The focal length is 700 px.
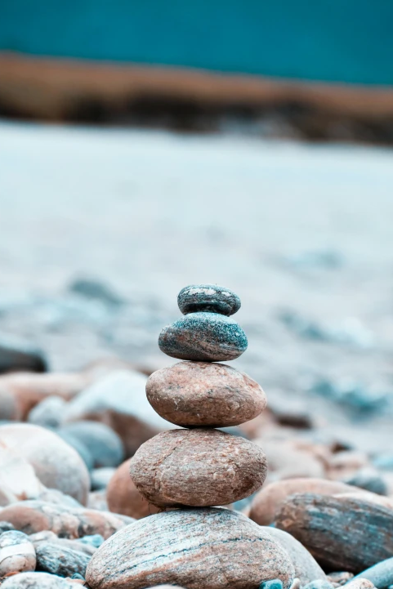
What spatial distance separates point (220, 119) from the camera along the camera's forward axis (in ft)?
78.4

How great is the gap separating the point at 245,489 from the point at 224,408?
0.36m

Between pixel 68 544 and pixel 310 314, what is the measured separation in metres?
10.4

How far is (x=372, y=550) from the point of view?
11.6ft

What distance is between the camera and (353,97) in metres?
26.0

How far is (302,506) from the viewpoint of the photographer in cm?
364

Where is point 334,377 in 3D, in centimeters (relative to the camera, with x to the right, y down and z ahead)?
(209, 126, 1060)

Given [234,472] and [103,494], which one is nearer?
[234,472]

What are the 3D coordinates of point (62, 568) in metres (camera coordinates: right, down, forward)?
(-0.55, 1.14, 2.89)

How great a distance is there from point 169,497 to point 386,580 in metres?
1.25

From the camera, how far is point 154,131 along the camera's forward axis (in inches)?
914

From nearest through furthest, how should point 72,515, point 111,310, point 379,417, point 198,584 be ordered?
point 198,584 → point 72,515 → point 379,417 → point 111,310

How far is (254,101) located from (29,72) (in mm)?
7798

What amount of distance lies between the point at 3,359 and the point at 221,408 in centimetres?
565

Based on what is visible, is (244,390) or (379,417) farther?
(379,417)

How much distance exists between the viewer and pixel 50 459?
410cm

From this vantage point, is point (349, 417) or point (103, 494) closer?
point (103, 494)

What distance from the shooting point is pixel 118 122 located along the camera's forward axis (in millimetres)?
22807

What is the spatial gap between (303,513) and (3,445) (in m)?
1.67

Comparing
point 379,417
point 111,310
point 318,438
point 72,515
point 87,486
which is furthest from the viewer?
point 111,310

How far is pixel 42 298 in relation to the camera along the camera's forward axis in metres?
12.5

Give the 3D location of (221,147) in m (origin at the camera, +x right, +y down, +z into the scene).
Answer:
(0.80, -4.82, 23.00)

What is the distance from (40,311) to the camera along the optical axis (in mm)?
11914
